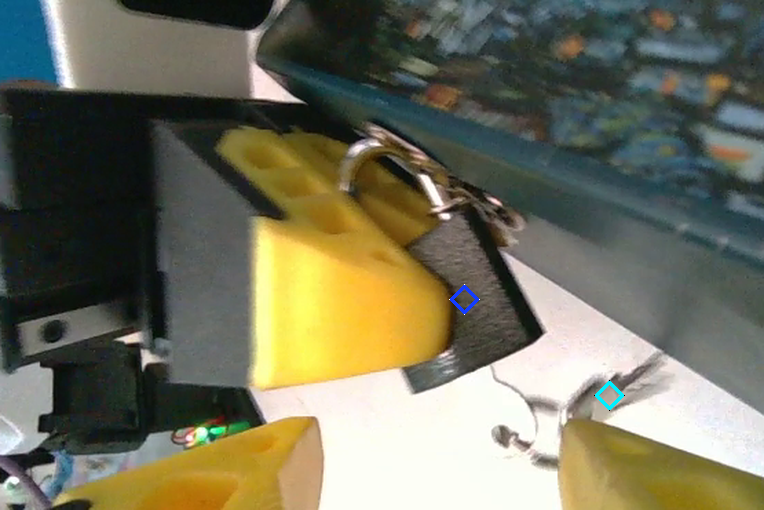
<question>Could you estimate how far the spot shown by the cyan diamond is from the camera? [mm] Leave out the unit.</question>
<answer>194</answer>
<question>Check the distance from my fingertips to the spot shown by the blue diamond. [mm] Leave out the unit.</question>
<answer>27</answer>
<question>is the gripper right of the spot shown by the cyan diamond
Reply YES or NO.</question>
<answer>NO</answer>
